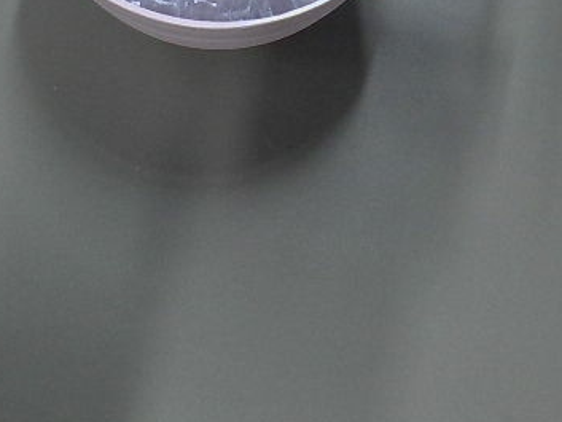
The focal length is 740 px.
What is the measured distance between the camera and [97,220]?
0.40m

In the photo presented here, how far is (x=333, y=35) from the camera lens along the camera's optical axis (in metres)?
0.43

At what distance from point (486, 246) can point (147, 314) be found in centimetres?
19.0

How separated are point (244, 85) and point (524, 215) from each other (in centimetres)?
17.3

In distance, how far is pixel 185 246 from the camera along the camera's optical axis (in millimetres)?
403

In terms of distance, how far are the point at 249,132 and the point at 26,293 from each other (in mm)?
153

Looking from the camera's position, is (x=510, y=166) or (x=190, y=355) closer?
(x=190, y=355)

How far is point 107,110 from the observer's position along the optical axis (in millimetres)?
413

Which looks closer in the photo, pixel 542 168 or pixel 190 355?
pixel 190 355

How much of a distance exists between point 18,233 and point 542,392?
0.30 metres

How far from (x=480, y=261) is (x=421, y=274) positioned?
0.110ft

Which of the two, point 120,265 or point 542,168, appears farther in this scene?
point 542,168

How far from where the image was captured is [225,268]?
403mm

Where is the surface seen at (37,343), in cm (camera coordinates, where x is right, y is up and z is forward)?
(-13.1, -7.1, 38.5)

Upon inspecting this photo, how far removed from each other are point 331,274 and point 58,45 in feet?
0.67

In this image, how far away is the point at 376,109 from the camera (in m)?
0.43

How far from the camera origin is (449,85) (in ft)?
1.43

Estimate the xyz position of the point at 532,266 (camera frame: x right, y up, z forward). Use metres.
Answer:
(0.137, -0.031, 0.419)

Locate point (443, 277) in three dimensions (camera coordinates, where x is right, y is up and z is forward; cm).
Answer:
(8.8, -3.7, 41.3)

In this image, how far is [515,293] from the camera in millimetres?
415

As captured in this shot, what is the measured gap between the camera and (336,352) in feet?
1.31
